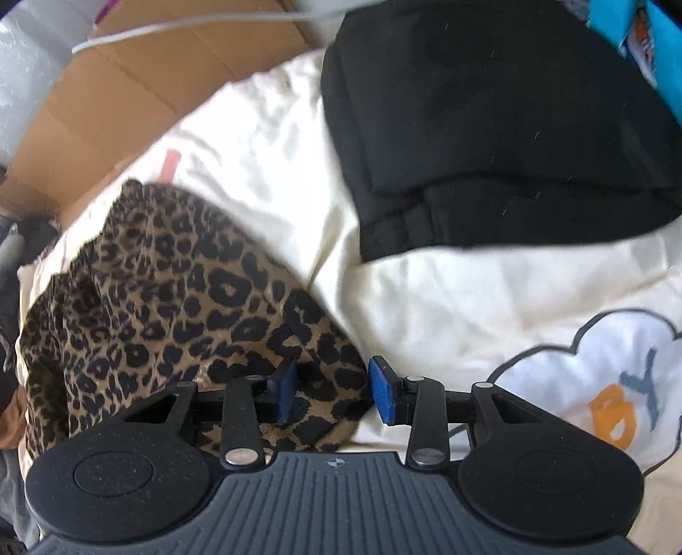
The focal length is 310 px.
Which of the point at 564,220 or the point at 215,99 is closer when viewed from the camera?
the point at 564,220

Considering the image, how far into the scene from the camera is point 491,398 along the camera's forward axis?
0.254 feet

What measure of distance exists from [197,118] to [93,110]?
0.237m

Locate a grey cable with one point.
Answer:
(189, 21)

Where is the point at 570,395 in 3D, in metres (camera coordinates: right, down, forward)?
(0.108, 0.050, 0.112)

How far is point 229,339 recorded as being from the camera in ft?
0.587

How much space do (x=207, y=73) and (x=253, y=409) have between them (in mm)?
420

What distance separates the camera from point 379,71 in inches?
7.23

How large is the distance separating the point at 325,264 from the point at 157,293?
0.463 ft

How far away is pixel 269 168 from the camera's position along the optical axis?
0.236 m

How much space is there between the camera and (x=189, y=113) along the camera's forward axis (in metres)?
0.377

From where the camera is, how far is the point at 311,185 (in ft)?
0.673

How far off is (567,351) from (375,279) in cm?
10.9

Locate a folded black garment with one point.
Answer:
(489, 127)

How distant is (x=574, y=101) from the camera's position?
123 millimetres

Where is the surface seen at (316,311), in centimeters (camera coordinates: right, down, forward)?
(-1.2, 1.2, 17.1)

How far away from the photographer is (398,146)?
164 mm

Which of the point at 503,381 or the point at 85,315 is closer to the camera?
the point at 503,381

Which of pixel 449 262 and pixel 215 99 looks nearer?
pixel 449 262
